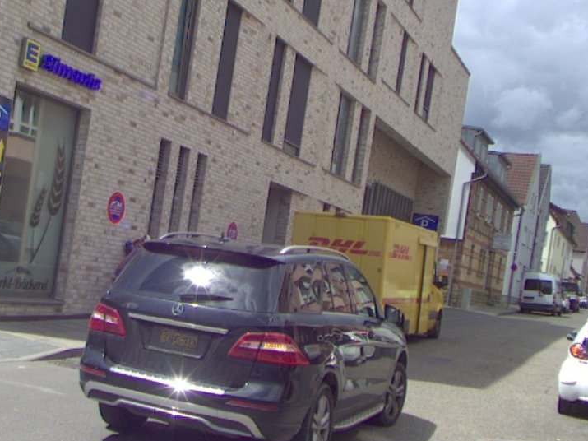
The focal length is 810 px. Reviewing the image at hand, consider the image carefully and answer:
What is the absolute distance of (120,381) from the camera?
5.82 meters

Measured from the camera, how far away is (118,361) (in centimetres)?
607

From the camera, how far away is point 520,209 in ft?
216

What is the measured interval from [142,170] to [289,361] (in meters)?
10.1

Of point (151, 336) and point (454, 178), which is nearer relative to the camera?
point (151, 336)

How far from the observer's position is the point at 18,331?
11353mm

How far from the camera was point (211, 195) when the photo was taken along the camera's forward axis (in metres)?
18.0

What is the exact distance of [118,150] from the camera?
14.5m

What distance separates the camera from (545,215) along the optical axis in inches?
3044

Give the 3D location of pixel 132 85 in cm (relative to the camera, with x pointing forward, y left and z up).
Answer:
(1469, 296, 239)

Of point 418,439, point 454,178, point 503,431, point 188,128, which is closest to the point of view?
point 418,439

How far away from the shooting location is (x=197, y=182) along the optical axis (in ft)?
57.9

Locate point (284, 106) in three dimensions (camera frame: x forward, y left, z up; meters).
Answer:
(21.29, 0.31, 2.82)

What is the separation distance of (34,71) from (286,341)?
8.02 m

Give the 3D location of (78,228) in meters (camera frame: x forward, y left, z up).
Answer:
(13.60, 3.71, -0.12)

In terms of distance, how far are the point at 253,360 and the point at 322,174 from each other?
1869cm

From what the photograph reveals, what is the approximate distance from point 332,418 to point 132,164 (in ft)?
30.6

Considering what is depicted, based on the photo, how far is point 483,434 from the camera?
9474 millimetres

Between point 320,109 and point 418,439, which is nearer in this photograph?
point 418,439

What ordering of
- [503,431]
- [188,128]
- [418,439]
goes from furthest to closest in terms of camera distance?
[188,128], [503,431], [418,439]

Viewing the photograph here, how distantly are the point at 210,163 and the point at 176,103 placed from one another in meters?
1.94

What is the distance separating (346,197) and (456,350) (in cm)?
824
